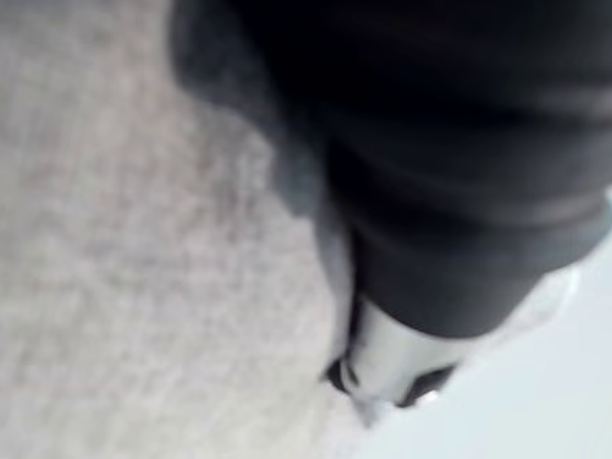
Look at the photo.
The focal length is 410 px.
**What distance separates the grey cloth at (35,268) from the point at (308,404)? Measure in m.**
My estimate is 0.061m.

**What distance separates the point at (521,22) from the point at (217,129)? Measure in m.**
My estimate is 0.039m.

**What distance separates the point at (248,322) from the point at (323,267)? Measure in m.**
My estimate is 0.018m.

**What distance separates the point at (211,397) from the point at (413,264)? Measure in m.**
My estimate is 0.043m.

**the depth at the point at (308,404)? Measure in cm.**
Depth: 8.9cm.

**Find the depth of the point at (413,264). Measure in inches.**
I'd say 2.5in.

